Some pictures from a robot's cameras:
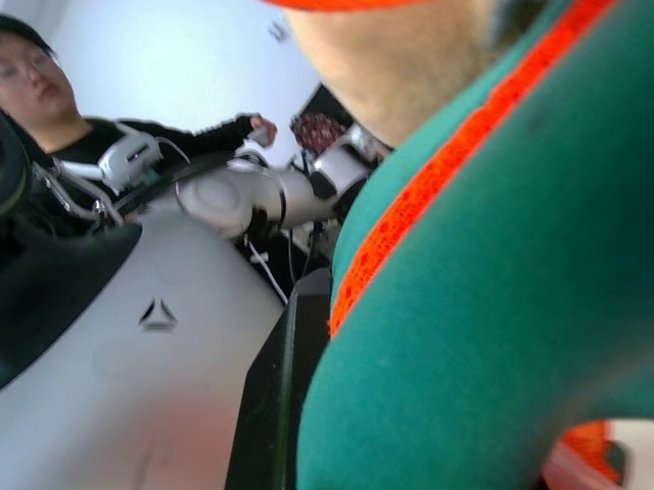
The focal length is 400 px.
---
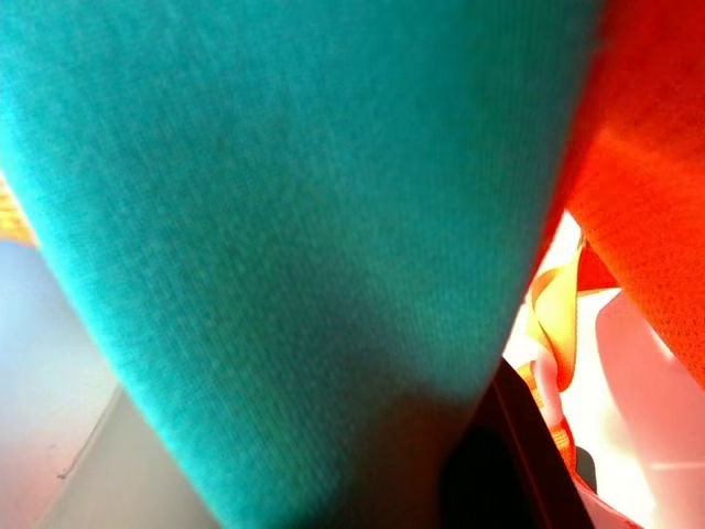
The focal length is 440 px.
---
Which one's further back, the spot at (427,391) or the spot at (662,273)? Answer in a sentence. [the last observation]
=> The spot at (662,273) is more distant.
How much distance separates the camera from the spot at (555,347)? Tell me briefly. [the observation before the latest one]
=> Roughly 5.2 centimeters from the viewpoint.
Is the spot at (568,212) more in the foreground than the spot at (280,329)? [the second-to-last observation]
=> yes
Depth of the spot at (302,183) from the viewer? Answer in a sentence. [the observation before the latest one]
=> The camera is 41.5 centimeters from the spot at (302,183).
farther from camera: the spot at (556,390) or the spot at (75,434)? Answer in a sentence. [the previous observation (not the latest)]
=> The spot at (75,434) sits farther back.
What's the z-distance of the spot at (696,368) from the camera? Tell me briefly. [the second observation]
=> Close to 11.0 centimeters.
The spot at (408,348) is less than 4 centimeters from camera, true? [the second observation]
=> no
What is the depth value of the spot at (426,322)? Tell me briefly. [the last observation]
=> Looks like 5.6 centimeters.
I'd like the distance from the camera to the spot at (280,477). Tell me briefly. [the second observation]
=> 5.4 centimeters from the camera.
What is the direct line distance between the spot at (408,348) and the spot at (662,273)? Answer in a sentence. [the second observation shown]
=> The distance is about 7.5 centimeters.
